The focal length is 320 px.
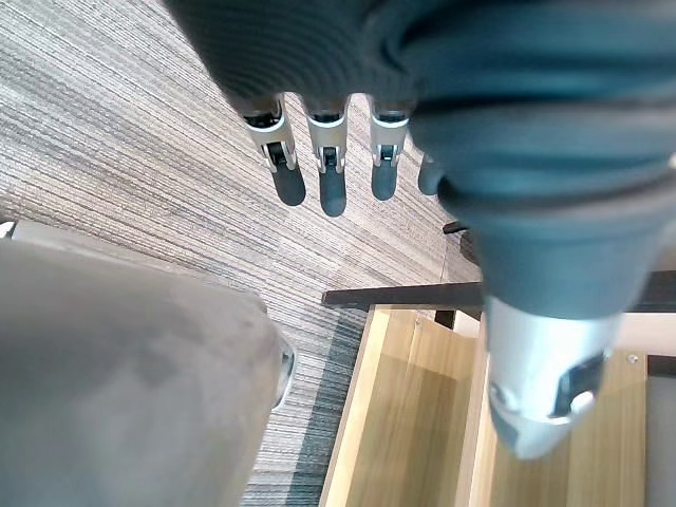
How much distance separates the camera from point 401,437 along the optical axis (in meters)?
0.408

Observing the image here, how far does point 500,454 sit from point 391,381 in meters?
0.168

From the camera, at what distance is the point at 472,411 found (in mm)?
277

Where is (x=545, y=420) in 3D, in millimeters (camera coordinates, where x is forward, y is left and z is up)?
(67, -42, -33)

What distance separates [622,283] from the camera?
0.050 metres

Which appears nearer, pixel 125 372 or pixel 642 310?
pixel 125 372

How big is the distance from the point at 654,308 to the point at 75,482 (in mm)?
306

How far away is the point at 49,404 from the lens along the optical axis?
0.379 ft

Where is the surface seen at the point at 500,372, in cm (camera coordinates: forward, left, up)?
(7.1, -3.4, -2.4)

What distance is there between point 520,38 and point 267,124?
0.301 feet

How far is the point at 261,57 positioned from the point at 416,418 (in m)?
0.452

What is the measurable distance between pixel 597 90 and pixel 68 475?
0.178m

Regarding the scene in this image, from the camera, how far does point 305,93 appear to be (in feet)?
0.245

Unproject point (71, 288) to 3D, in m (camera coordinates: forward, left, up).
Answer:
(0.120, 0.105, -0.010)

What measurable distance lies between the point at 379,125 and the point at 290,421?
0.417m

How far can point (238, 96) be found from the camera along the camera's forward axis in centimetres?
8.5

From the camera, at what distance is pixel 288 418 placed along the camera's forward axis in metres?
0.427

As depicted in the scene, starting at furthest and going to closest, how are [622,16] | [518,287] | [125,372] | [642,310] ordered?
[642,310]
[125,372]
[518,287]
[622,16]

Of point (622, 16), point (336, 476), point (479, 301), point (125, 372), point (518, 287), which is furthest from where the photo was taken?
point (336, 476)

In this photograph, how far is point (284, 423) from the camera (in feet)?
1.389

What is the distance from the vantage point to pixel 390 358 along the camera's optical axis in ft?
1.376

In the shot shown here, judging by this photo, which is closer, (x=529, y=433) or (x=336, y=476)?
(x=529, y=433)

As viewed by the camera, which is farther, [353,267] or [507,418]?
[353,267]
